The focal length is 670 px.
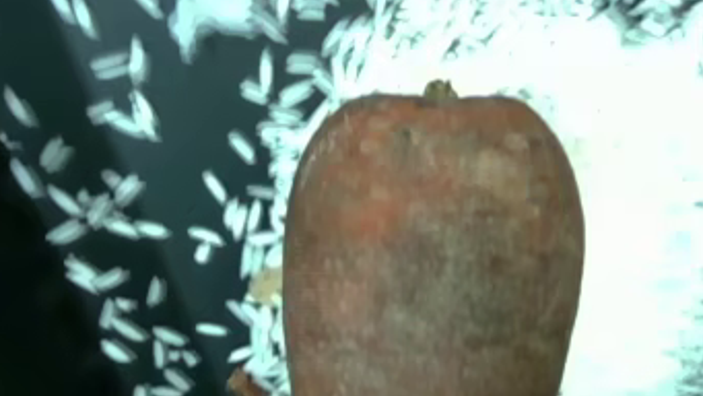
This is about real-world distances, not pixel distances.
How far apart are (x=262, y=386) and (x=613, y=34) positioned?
104 millimetres

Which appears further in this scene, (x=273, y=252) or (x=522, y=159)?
(x=273, y=252)

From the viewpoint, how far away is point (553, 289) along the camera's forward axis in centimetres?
6.4

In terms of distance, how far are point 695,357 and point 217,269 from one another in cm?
10.9

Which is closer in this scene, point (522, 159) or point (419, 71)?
point (522, 159)

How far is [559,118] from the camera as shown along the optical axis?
5.25 inches

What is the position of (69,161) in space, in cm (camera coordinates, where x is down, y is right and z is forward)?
(-0.7, -5.3, 13.4)

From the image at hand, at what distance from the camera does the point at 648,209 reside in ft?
0.454

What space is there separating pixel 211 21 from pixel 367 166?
0.074 metres

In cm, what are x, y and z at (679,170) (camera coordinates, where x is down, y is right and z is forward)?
(-0.6, 7.0, 13.6)

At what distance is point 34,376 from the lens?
14.3cm

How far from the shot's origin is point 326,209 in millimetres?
68

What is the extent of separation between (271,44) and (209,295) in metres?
0.052

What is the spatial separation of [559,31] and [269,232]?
7.1 centimetres

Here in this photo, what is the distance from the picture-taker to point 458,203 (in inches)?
2.44

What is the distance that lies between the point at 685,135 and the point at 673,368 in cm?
5.5

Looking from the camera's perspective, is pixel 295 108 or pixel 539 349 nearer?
pixel 539 349

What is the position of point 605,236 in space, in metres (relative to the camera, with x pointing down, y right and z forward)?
(0.008, 0.055, 0.139)

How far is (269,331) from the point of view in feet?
0.468

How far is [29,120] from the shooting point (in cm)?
13.2

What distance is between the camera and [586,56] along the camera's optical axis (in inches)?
5.15
